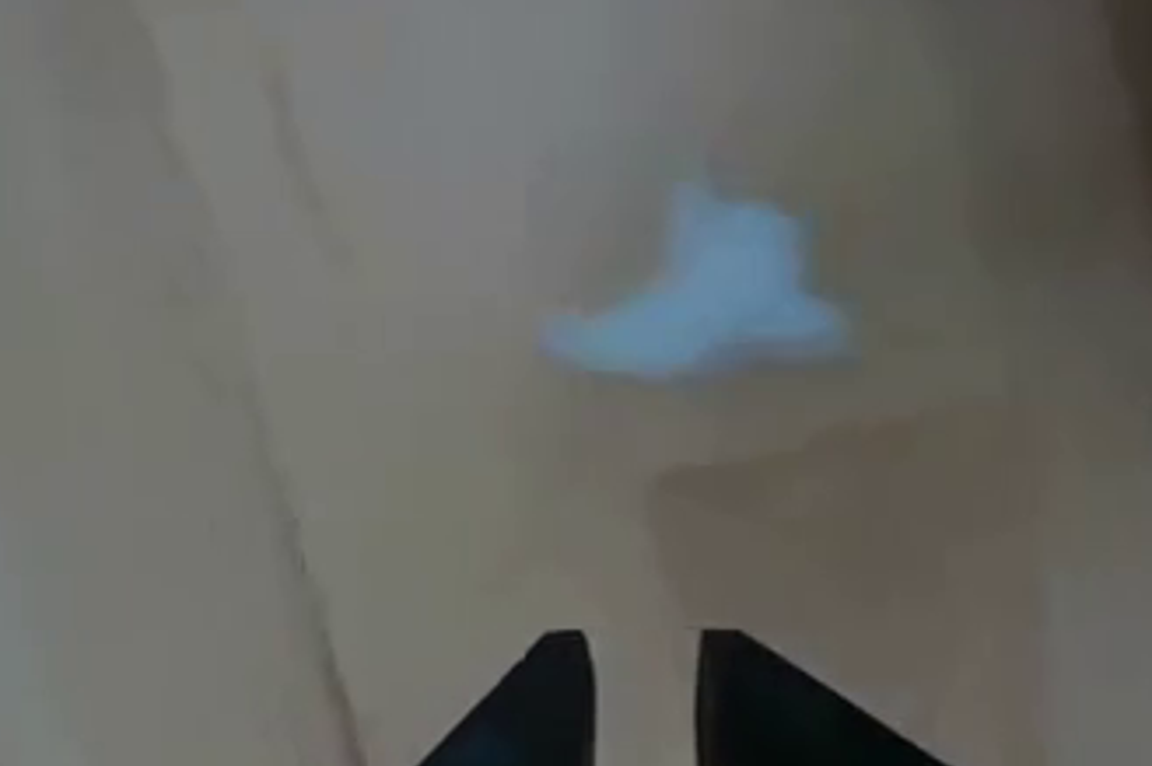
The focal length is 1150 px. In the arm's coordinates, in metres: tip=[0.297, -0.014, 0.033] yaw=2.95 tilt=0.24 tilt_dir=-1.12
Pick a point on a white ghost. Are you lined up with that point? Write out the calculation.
White ghost: at (702, 295)
Where the gripper would land: (656, 571)
Error right in the picture ≈ 0.005 m
Error up in the picture ≈ 0.034 m
Picture right, in the arm's axes = (cos(yaw), sin(yaw)) = (cos(2.95), sin(2.95)) = (-0.982, 0.190)
Picture up, in the arm's axes = (-sin(yaw), cos(yaw)) = (-0.190, -0.982)
Move = error right * picture right + error up * picture up = 0.005 * (-0.982, 0.190) + 0.034 * (-0.190, -0.982) = (-0.011, -0.032) m
Goal = tip + move = (0.297, -0.014) + (-0.011, -0.032) = (0.286, -0.046) m
Distance to move = sqrt((-0.011)^2 + (-0.032)^2) = 0.034 m
Lined up (within 0.02 m)? 0.034 >= 0.02, so no
